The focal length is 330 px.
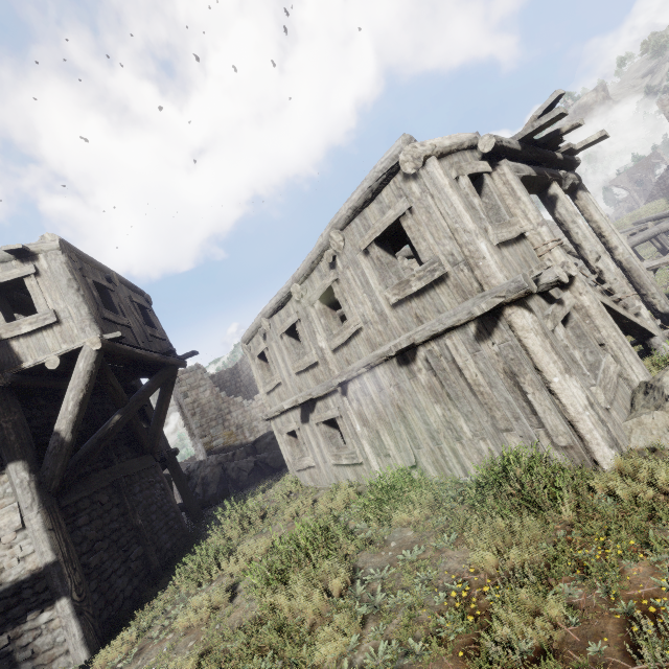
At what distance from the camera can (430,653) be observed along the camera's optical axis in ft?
10.1

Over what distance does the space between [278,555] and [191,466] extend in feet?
46.2

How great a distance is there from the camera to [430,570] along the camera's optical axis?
161 inches

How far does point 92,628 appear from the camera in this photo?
6.49 metres

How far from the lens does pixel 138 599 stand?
7965 millimetres

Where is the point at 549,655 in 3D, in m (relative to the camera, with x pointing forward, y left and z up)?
(2.52, -1.62, -2.42)

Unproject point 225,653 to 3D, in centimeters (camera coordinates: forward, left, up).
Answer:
(452, 147, -431)

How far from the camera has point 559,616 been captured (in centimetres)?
273

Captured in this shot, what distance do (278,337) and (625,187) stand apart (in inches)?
3701

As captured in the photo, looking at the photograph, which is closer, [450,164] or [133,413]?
[450,164]

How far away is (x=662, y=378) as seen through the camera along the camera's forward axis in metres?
4.88

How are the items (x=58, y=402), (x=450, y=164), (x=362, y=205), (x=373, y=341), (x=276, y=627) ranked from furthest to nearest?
(x=58, y=402), (x=373, y=341), (x=362, y=205), (x=450, y=164), (x=276, y=627)

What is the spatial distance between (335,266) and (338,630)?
6.03m

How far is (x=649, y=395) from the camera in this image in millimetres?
4996

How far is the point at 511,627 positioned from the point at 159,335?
11.7m

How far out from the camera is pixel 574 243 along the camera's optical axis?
7664mm

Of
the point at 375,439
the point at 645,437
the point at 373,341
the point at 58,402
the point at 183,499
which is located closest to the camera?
the point at 645,437

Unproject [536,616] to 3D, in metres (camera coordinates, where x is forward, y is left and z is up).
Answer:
(2.92, -1.77, -2.46)

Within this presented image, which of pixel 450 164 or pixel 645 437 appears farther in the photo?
pixel 450 164

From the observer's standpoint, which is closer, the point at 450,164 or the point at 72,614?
the point at 450,164

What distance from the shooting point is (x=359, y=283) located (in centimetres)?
693

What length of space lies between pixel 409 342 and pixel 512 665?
13.4 ft

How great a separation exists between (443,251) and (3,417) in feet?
30.7
